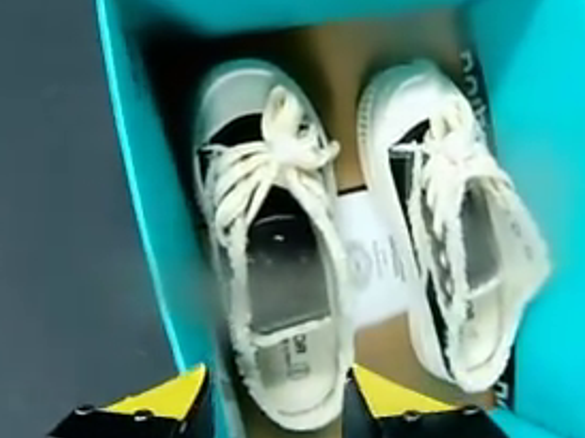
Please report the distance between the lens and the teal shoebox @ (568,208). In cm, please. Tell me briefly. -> Approximately 28.4 cm.
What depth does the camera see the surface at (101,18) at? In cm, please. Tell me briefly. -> Roughly 16.6 cm.
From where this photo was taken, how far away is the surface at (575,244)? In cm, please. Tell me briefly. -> 28.3 cm, roughly.
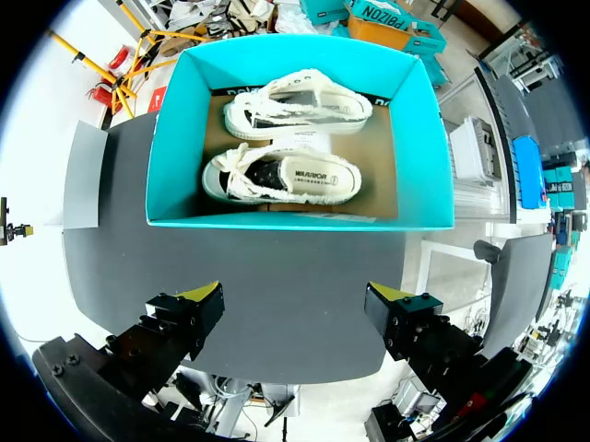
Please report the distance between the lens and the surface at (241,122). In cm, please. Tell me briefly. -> Approximately 29.2 cm.
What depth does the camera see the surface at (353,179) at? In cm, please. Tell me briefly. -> Roughly 29.8 cm.
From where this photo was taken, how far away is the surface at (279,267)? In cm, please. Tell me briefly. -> 35.1 cm, roughly.
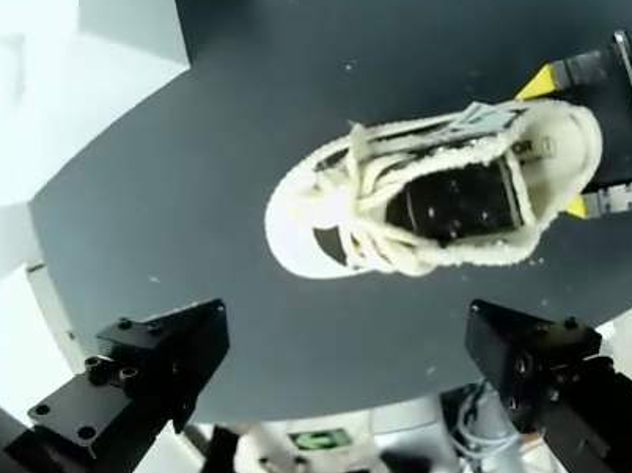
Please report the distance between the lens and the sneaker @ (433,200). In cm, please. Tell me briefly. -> Approximately 17.7 cm.
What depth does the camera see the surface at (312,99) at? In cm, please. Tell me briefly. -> Roughly 25.5 cm.
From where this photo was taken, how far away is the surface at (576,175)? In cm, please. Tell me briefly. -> 18.5 cm, roughly.
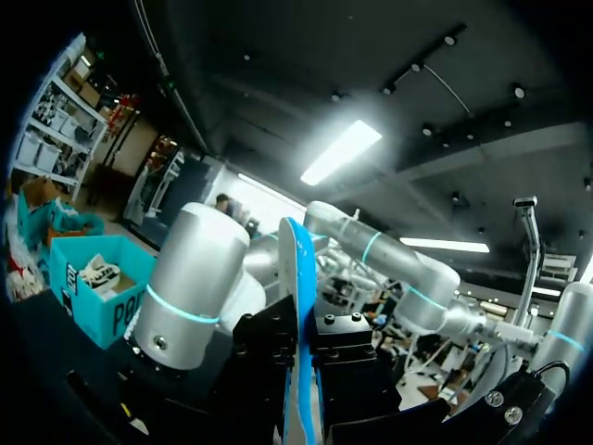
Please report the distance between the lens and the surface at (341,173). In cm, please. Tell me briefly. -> Approximately 337.3 cm.
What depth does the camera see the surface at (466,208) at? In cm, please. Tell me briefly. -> Roughly 240.8 cm.
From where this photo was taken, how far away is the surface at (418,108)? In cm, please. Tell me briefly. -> 152.9 cm, roughly.
